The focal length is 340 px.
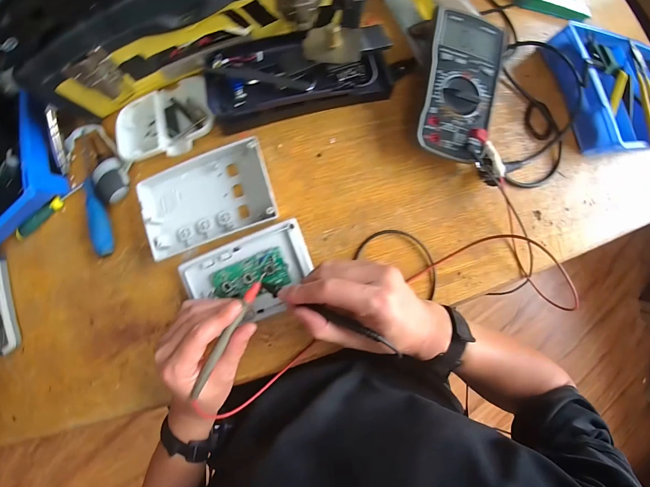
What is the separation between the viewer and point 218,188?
0.352m

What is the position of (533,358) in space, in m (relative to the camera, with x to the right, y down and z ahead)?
(0.245, 0.126, 0.319)

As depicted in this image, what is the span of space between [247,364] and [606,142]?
1.815ft

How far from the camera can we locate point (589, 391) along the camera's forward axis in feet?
4.195

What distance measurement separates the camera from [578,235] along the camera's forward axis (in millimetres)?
385

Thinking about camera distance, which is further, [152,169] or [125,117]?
[152,169]

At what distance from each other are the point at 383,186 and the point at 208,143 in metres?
0.205

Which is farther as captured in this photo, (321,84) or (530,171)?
(530,171)

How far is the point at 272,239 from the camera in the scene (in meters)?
0.339

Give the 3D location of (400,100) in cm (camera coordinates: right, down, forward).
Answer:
(8.5, -17.1, 36.2)

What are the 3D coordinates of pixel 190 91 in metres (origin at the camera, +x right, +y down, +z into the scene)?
(-0.158, -0.184, 0.345)

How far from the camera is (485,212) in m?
0.371

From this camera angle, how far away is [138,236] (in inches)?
13.85

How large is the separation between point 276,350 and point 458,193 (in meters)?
0.276

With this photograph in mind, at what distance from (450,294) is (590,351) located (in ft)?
5.257

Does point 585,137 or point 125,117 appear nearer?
point 125,117

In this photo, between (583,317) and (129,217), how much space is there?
1.785 metres

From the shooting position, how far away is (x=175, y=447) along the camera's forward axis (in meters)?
0.293

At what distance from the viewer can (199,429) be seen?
0.999ft

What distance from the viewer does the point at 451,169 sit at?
36.5 cm

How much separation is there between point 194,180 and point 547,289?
1484 mm
